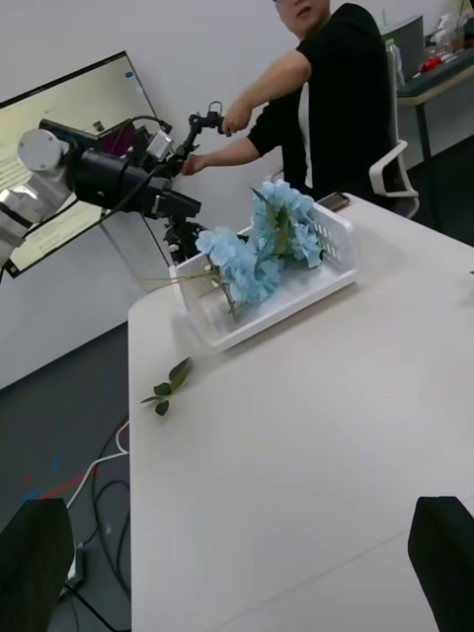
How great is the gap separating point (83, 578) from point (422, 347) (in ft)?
4.78

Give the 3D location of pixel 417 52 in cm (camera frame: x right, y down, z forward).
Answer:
(88.4, -126.4, 183.1)

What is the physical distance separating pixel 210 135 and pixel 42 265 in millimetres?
1284

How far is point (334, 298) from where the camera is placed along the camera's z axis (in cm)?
77.3

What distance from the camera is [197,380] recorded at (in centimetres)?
75.6

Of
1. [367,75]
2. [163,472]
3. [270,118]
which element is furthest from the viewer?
[270,118]

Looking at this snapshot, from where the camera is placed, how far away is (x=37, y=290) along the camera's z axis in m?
2.45

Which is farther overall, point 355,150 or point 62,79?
point 62,79

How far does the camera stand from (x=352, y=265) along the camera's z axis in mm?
771

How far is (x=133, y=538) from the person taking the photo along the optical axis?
54.7 centimetres

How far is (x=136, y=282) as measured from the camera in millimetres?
2584

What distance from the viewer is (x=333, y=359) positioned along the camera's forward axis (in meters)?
0.65

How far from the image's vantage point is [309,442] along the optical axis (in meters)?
0.55

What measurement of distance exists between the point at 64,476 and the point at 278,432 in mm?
1640

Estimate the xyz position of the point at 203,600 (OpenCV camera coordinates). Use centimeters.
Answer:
(-3.2, 32.8, 44.4)

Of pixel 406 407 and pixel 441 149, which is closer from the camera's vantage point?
pixel 406 407

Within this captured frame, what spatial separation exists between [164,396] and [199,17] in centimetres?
212.2

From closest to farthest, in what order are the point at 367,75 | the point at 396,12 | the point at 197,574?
the point at 197,574, the point at 367,75, the point at 396,12

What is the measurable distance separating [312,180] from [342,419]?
1183 mm

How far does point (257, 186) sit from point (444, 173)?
50.49 inches

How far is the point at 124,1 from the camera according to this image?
1904mm

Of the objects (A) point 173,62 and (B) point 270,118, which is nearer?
(B) point 270,118

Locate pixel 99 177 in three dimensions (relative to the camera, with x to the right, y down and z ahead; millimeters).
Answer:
(-212, -224, 617)
